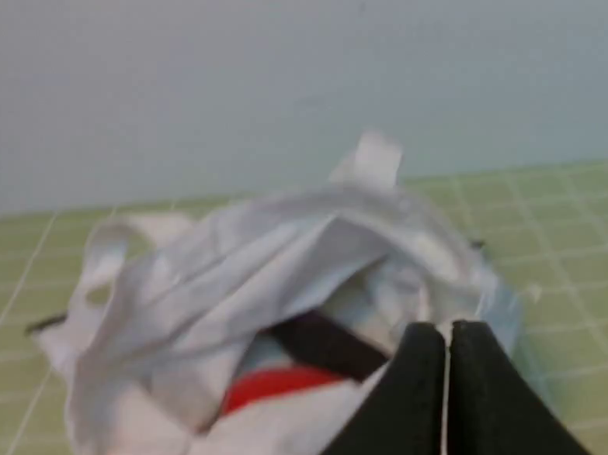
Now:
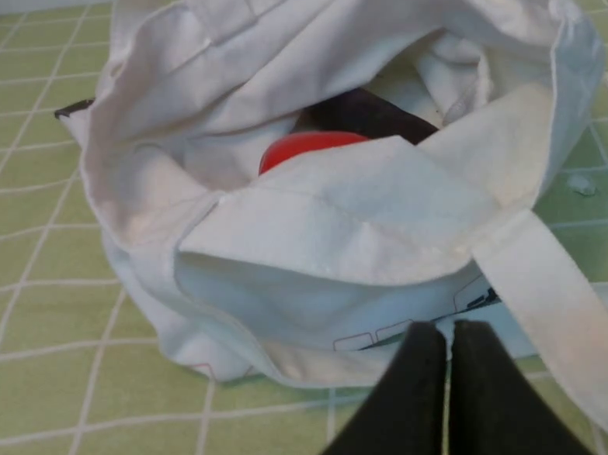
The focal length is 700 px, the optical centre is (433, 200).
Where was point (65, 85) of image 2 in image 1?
[34, 294]
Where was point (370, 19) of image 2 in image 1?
[324, 250]
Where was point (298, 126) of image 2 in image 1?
[255, 344]
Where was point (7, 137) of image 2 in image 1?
out of view
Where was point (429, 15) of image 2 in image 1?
[376, 248]
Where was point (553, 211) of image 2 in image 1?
hidden
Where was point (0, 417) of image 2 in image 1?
out of view
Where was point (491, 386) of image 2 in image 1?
on the gripper
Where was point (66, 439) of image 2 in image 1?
out of view
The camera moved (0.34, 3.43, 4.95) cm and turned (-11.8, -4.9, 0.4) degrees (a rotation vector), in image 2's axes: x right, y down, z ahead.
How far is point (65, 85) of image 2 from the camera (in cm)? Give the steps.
Same point in image 1: (34, 294)
Lens distortion: small
Without the rotation = (34, 294) rotated by (11.8, 4.9, -0.4) degrees = (112, 151)
Parallax in y = 151 − 85 = 66 px
Pixels from centre = 151 − 200 = -49 px
Depth = (focal length × move down − pixels from centre × move ahead) ÷ parallax = (700 × 3.43 − (-49) × 4.95) ÷ 66 = (2401 − (-242.55)) ÷ 66 = 2643.55 ÷ 66 = 40.1 cm
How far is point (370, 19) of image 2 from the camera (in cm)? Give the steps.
Same point in image 1: (324, 250)
Lens distortion: small
Without the rotation = (324, 250) rotated by (11.8, 4.9, -0.4) degrees = (384, 106)
Parallax in y = 106 − 19 = 87 px
Pixels from centre = 106 − 200 = -94 px
Depth = (focal length × move down − pixels from centre × move ahead) ÷ parallax = (700 × 3.43 − (-94) × 4.95) ÷ 87 = (2401 − (-465.3)) ÷ 87 = 2866.3 ÷ 87 = 32.9 cm
